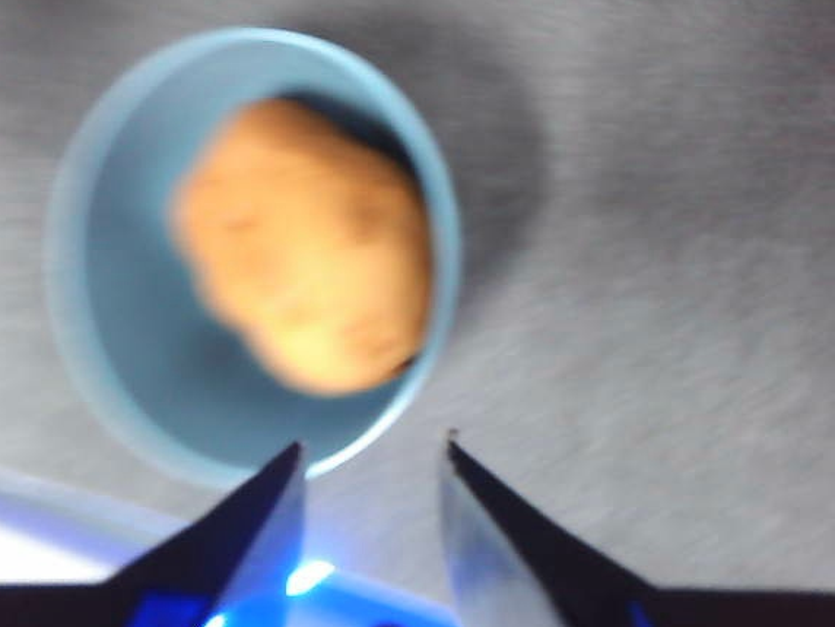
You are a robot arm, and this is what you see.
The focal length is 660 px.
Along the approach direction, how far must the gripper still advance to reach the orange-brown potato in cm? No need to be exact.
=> approximately 5 cm
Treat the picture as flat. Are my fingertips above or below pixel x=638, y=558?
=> above
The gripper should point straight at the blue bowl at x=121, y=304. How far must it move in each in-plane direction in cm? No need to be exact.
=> left 8 cm, up 0 cm
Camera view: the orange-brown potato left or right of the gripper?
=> left
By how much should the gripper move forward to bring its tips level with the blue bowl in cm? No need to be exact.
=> approximately 9 cm
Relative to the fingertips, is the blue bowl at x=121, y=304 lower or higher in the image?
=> higher
